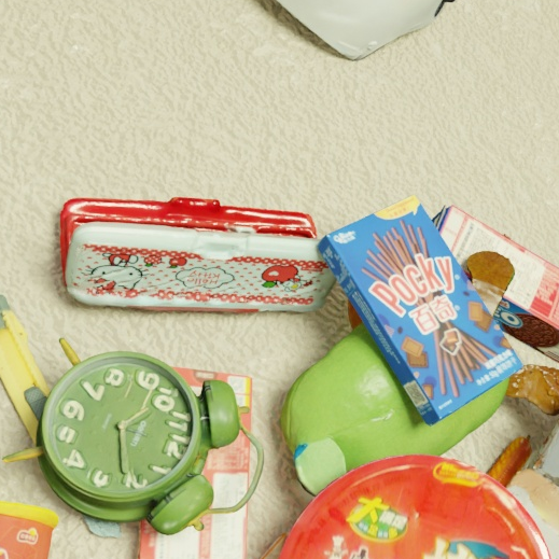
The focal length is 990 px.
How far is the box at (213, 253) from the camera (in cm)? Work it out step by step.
Edge pixels: (60, 263), (326, 265)
Actual size: about 19.9 cm
Size in the image = sqrt((326 - 60)^2 + (265 - 263)^2) = 266 px
Depth = focal length * actual size / size in the image = 990 * 19.9 / 266 = 74.1 cm
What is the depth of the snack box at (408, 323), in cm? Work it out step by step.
Edge pixels: (364, 216), (475, 398)
Actual size: about 15.7 cm
Size in the image = sqrt((475 - 364)^2 + (398 - 216)^2) = 213 px
Depth = focal length * actual size / size in the image = 990 * 15.7 / 213 = 73.0 cm
